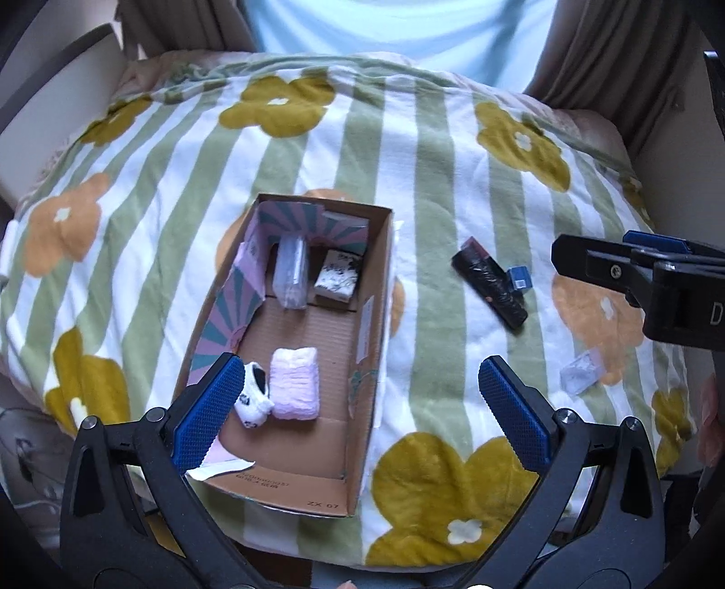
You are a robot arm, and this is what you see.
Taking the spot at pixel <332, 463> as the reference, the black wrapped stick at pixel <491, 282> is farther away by 4.3 inches.
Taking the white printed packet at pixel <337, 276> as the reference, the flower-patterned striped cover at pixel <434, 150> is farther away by 4.2 inches.
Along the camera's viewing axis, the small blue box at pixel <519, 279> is 14.5 inches out.
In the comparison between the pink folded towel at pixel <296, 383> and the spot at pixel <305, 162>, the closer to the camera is the pink folded towel at pixel <296, 383>.
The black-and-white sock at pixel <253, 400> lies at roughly 10.3 inches from the camera.
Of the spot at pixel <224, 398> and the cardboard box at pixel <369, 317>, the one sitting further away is the cardboard box at pixel <369, 317>.
